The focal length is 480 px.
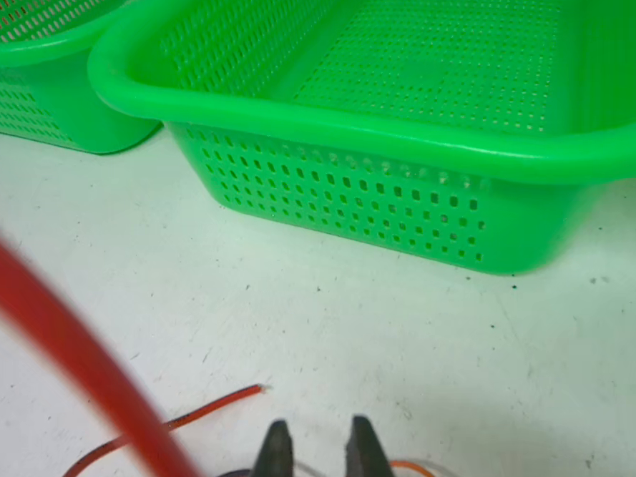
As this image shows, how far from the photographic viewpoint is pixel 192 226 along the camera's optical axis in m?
0.278

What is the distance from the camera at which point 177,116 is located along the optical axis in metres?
0.182

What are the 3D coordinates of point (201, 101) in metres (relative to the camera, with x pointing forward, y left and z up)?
(0.177, 0.045, 0.049)

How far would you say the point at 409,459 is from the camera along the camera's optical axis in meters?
0.186

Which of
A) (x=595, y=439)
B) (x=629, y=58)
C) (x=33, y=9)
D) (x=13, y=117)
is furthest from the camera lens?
(x=33, y=9)

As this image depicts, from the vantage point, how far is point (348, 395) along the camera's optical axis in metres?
0.203

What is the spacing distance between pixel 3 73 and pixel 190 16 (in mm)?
111

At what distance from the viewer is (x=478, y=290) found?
0.738 ft

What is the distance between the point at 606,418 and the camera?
0.607ft

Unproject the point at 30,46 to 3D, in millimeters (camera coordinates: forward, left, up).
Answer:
(240, 151, 95)

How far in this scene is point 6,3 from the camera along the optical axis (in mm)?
420

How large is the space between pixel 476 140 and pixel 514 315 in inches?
3.97

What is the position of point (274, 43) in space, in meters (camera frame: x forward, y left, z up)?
(0.345, 0.033, 0.138)

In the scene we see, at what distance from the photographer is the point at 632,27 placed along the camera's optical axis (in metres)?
0.221

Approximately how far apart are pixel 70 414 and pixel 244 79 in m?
0.208

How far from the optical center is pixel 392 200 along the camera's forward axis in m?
0.199

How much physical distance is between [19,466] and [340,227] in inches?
6.34

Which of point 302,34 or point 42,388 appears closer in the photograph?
point 42,388

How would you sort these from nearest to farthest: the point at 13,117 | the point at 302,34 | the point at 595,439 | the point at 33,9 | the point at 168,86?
1. the point at 595,439
2. the point at 168,86
3. the point at 13,117
4. the point at 302,34
5. the point at 33,9

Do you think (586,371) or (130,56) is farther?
(130,56)

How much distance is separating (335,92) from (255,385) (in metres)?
0.205

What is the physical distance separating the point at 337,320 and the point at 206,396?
0.207ft
